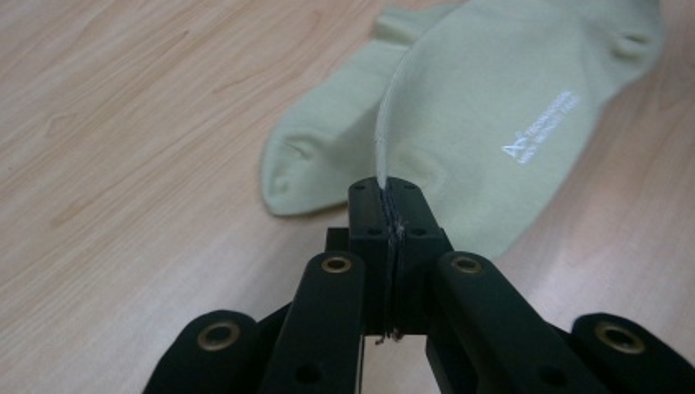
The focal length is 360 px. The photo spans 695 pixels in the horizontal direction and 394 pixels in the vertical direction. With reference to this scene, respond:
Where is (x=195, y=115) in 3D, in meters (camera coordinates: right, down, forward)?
(-0.095, -0.051, 0.223)

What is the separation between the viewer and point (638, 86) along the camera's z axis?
0.226 metres

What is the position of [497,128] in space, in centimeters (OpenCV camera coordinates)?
(5.4, -2.5, 12.8)

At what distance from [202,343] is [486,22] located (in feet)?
0.490

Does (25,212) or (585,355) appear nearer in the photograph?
(585,355)

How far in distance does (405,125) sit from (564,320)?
0.123m

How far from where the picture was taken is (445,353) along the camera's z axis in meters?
0.072

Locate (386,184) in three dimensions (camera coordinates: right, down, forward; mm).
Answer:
(12, -4, 113)

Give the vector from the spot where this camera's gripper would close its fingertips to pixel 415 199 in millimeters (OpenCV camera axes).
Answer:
(9, -7, -15)

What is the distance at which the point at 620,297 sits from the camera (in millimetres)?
170

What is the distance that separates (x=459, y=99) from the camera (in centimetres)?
13.1

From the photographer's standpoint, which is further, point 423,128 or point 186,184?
point 186,184

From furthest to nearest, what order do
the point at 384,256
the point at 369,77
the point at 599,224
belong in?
the point at 369,77 > the point at 599,224 > the point at 384,256

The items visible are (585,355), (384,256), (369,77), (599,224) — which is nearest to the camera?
(585,355)

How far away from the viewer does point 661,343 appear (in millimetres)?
57

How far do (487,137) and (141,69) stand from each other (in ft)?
0.758

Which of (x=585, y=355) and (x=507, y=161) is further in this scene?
(x=507, y=161)

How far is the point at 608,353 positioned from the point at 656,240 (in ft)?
0.568

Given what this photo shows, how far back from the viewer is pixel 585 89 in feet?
0.462

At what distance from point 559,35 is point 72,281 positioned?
10.16 inches

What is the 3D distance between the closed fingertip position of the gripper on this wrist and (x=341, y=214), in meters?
0.081

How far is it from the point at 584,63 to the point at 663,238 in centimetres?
10.6

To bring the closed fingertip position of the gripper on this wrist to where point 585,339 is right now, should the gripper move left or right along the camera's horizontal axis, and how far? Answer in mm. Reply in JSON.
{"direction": "right", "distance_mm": 30}

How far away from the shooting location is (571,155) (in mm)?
127

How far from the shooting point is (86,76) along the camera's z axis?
239mm

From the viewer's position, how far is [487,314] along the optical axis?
0.197 ft

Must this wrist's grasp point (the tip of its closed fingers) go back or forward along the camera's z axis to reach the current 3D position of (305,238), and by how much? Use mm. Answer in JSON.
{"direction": "forward", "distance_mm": 74}
